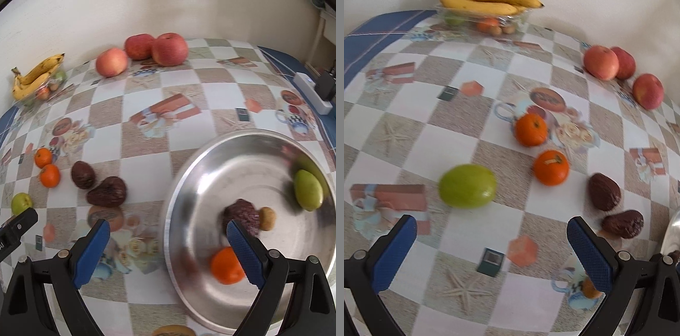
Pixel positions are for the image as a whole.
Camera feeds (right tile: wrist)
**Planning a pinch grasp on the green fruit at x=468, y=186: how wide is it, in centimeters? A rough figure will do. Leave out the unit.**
5

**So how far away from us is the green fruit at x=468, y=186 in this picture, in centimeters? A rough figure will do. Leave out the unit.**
14

